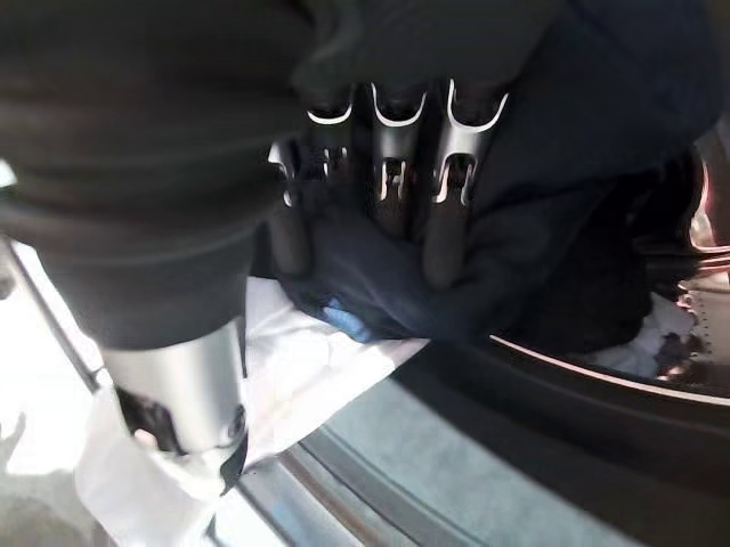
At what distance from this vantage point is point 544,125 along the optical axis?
9.0 cm

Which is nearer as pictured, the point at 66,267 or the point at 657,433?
the point at 66,267

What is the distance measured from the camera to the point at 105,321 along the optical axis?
67mm

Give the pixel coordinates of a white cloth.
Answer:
(297, 365)

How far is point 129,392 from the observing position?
79 mm

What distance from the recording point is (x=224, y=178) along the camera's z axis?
2.23 inches

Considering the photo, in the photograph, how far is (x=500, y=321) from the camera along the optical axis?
0.114 metres

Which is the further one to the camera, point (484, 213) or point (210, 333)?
point (484, 213)

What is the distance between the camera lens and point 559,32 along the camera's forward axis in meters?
0.079

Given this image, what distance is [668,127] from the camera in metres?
0.084

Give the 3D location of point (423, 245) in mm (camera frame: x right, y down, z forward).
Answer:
(23, -14, 111)

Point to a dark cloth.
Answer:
(388,285)

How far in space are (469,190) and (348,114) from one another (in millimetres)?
40

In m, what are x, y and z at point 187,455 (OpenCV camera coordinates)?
(-0.039, 0.040, 0.087)

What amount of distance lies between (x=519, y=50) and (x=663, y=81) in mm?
45

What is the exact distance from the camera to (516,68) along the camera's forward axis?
0.207 ft

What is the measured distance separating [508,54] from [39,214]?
0.254 ft

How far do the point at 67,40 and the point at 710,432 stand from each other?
162mm
